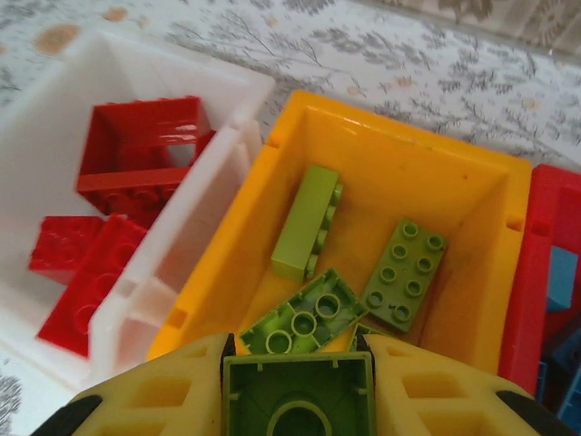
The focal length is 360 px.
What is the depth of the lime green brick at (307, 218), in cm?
21.2
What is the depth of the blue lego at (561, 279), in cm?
19.2
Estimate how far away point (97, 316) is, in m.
0.136
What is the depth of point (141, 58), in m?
0.205
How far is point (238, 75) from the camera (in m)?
0.186
